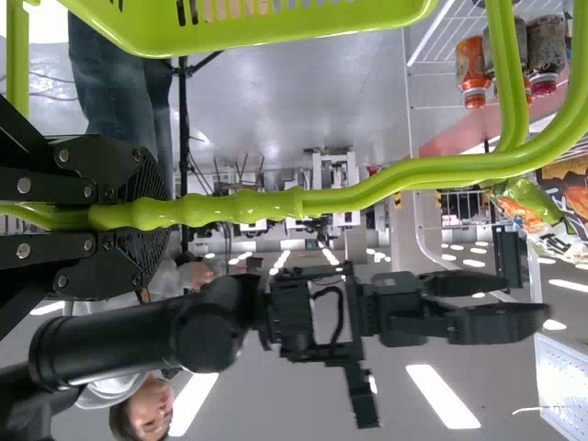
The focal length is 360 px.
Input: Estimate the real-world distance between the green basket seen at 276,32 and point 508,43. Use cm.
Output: Looks like 20.8 cm.
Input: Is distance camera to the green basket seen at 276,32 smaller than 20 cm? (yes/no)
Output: no
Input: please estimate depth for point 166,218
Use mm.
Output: The camera is 156 mm from point 166,218.
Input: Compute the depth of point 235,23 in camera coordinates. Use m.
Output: Around 0.347 m.
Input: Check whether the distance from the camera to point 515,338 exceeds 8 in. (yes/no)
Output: yes
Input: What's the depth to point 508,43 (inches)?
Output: Depth: 8.2 in.
